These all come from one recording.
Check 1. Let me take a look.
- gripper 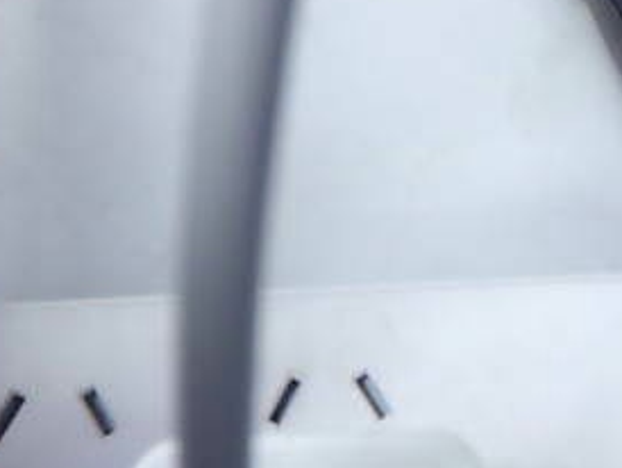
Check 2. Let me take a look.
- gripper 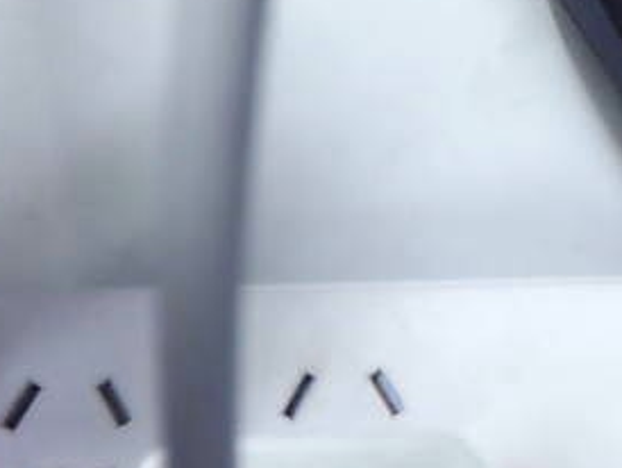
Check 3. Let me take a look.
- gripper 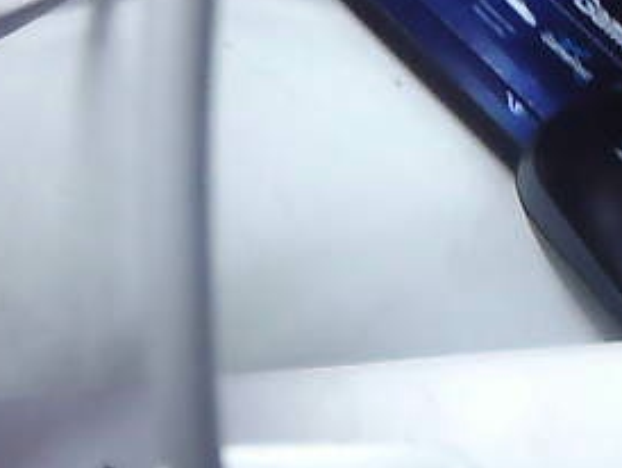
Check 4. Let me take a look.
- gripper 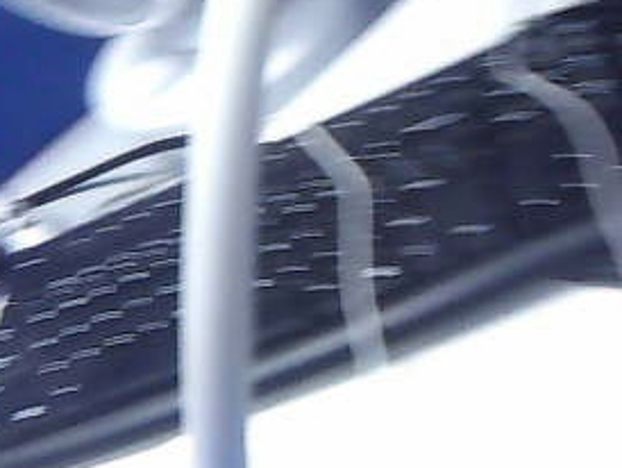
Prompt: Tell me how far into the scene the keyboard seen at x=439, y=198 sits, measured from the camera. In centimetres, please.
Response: About 46.4 cm.

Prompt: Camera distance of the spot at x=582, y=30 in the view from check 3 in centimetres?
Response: About 27.8 cm.

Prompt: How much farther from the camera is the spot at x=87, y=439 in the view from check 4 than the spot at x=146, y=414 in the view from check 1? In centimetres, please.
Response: 32.4 cm.

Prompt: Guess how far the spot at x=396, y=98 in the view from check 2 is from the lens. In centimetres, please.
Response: About 22.1 cm.

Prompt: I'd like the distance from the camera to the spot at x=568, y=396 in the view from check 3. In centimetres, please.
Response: About 15.8 cm.

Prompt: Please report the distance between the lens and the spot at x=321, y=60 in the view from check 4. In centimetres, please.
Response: About 68.5 cm.

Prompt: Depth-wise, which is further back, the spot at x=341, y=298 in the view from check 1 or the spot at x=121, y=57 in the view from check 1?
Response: The spot at x=121, y=57 in the view from check 1.

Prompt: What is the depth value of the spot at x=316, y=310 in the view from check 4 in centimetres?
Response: About 45.9 cm.

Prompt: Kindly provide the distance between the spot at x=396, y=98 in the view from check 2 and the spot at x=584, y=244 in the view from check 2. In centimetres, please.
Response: About 5.1 cm.

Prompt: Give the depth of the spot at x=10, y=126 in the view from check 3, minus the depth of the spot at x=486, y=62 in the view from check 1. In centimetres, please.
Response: 6.8 cm.

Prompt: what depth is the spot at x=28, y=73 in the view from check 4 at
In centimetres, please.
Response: About 77.7 cm.

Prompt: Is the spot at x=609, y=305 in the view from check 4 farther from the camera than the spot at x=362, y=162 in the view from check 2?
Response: Yes.

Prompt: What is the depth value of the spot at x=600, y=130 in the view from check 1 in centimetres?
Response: About 20.8 cm.

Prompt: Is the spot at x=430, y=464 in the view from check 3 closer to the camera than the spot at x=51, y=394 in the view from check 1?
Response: Yes.

